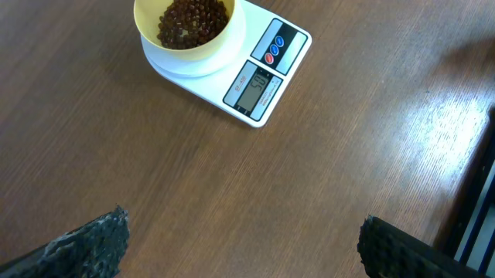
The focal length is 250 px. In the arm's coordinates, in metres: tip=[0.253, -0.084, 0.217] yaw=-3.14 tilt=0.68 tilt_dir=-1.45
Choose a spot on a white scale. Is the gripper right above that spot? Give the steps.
White scale: at (240, 79)
Where the gripper would land: (263, 205)
Gap right in the image ~ -0.030 m
Gap up in the image ~ 0.161 m
Image right, in the arm's axes = (cos(yaw), sin(yaw)) = (cos(-3.14), sin(-3.14)) = (-1.000, -0.002)
Image up, in the arm's axes = (-sin(yaw), cos(yaw)) = (0.002, -1.000)
Move = gap right * image right + gap up * image up = -0.030 * (-1.000, -0.002) + 0.161 * (0.002, -1.000) = (0.030, -0.161) m
Goal = tip + move = (0.253, -0.084) + (0.030, -0.161) = (0.283, -0.245) m
Distance to move = sqrt(0.030**2 + (-0.161)**2) = 0.164 m
Lined up (within 0.02 m)? 0.164 >= 0.02, so no
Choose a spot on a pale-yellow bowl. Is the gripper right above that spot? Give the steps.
Pale-yellow bowl: at (193, 54)
Where the gripper would land: (263, 205)
Gap right in the image ~ -0.079 m
Gap up in the image ~ 0.171 m
Image right, in the arm's axes = (cos(yaw), sin(yaw)) = (cos(-3.14), sin(-3.14)) = (-1.000, -0.002)
Image up, in the arm's axes = (-sin(yaw), cos(yaw)) = (0.002, -1.000)
Move = gap right * image right + gap up * image up = -0.079 * (-1.000, -0.002) + 0.171 * (0.002, -1.000) = (0.079, -0.171) m
Goal = tip + move = (0.253, -0.084) + (0.079, -0.171) = (0.332, -0.255) m
Distance to move = sqrt(0.079**2 + (-0.171)**2) = 0.188 m
Lined up (within 0.02 m)? 0.188 >= 0.02, so no
